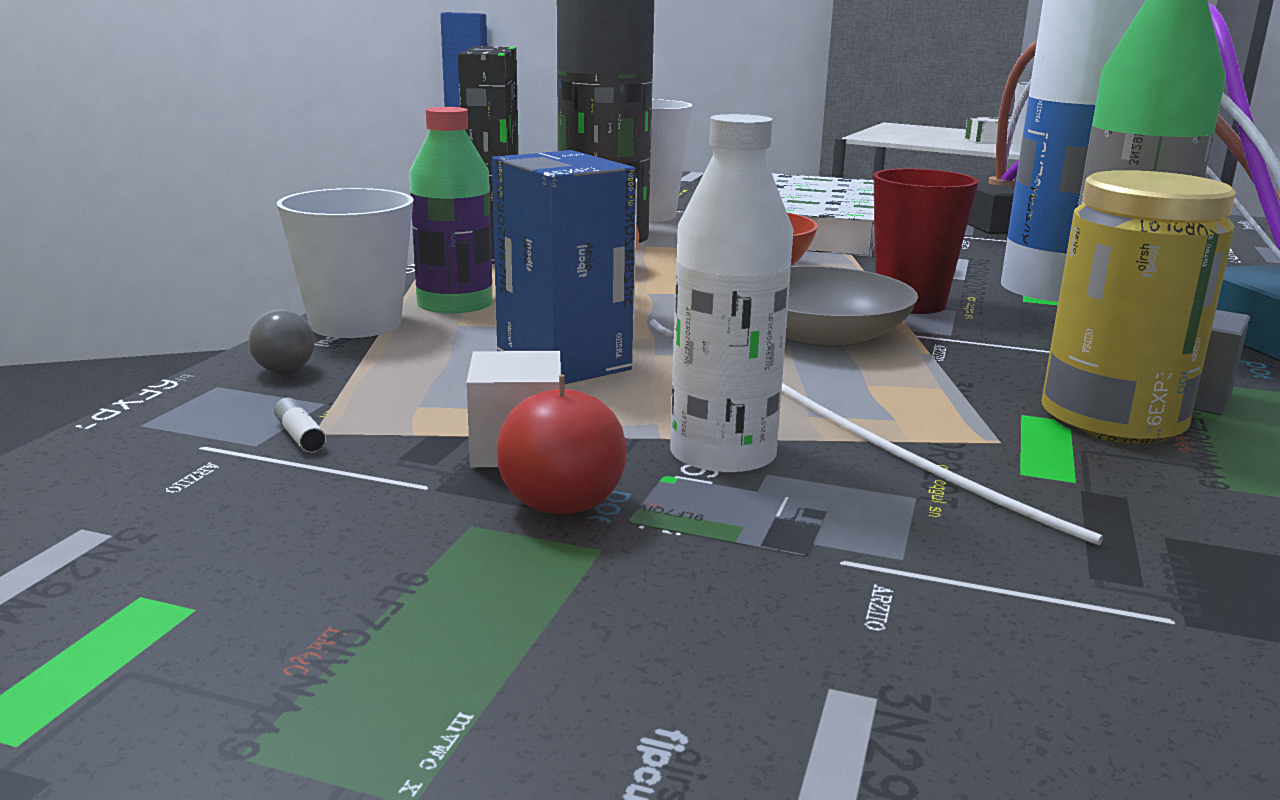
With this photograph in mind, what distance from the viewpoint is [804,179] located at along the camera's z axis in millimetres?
1174

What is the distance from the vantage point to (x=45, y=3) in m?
2.829

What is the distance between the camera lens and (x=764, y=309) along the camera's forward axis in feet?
1.763

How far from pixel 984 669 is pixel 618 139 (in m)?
0.678

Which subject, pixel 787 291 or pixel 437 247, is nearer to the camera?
pixel 787 291

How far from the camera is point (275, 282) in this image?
325.8 cm

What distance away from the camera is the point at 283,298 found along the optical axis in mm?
3282

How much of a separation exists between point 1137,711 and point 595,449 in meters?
0.242

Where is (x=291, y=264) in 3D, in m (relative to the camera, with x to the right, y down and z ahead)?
(-1.046, -0.407, 3.253)

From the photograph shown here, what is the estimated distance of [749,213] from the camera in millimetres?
522

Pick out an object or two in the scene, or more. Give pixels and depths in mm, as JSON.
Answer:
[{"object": "cup", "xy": [349, 257], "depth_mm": 724}]

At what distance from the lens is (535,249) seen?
2.161 ft

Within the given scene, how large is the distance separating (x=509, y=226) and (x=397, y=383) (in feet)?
0.396

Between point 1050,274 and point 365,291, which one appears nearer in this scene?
point 365,291

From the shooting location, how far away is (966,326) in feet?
2.658

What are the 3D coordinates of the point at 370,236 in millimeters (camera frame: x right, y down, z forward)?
(-180, -109, 723)

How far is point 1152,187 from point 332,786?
0.496 m

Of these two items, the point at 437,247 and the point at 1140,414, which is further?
the point at 437,247
